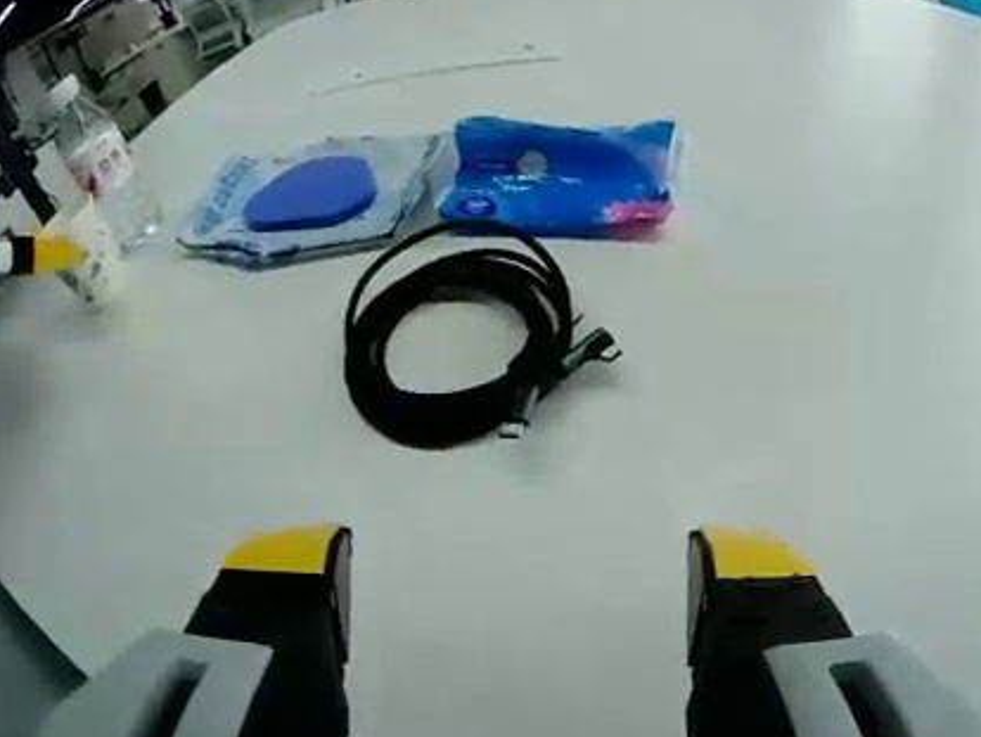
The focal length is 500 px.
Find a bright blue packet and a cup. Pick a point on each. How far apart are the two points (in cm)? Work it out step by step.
Bright blue packet: at (541, 178), depth ≈ 28.8 cm
Cup: at (98, 278), depth ≈ 29.1 cm
Offset in the image plane ≈ 34.6 cm
Depth offset = 29.1 − 28.8 = 0.3 cm
Distance = √(offset in the image plane² + depth offset²) = √(34.6² + 0.3²) = 34.6 cm
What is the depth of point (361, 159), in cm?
33.9
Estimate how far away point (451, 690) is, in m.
0.13
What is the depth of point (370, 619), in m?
0.15
